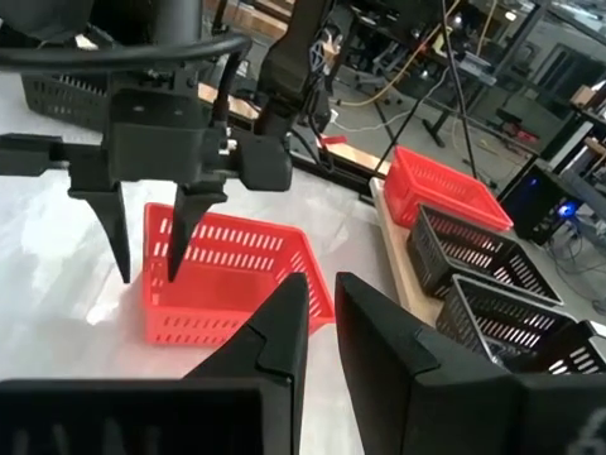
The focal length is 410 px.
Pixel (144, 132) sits 18.5 cm from the camera.
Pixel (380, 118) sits 377.1 cm from the camera.
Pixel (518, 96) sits 452.2 cm from the camera.
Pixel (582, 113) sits 360.0 cm from the camera.
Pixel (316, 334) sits 38.1 cm from the camera.
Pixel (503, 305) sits 39.2 cm from the camera.
